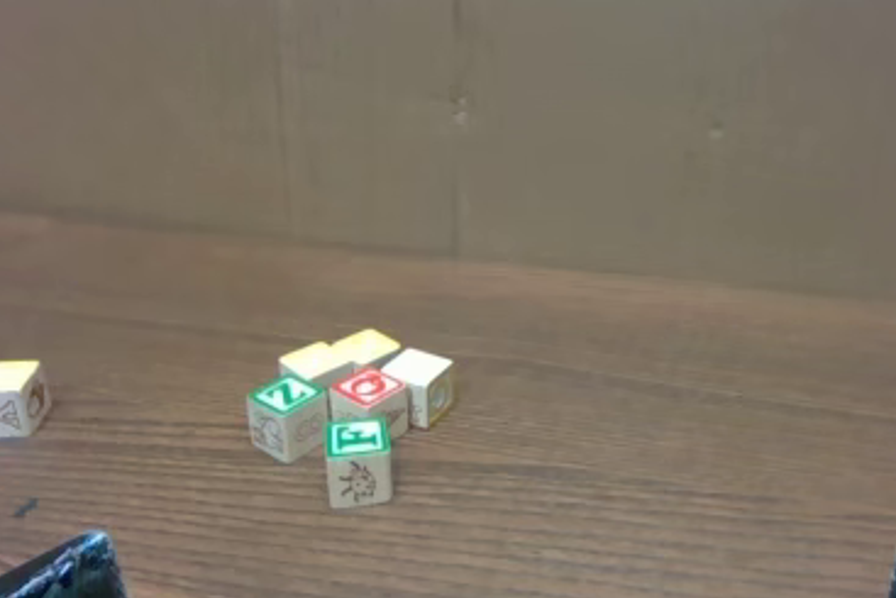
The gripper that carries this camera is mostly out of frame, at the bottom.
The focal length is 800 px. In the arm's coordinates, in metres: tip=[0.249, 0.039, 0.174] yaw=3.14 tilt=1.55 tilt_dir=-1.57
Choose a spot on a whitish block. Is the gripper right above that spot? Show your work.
Whitish block: at (289, 403)
Spot straight below the gripper: below the picture
Gap right in the picture ≈ -0.107 m
Gap up in the picture ≈ 0.268 m
Picture right, in the arm's axes = (cos(yaw), sin(yaw)) = (cos(3.14), sin(3.14)) = (-1.000, 0.002)
Picture up, in the arm's axes = (-sin(yaw), cos(yaw)) = (-0.002, -1.000)
Move = gap right · picture right + gap up · picture up = -0.107 · (-1.000, 0.002) + 0.268 · (-0.002, -1.000) = (0.106, -0.268) m
Target = tip + move = (0.249, 0.039) + (0.106, -0.268) = (0.355, -0.229) m
Distance to move = √(0.106² + (-0.268)²) = 0.288 m
Lined up (within 0.02 m)? 0.288 ≥ 0.02, so no
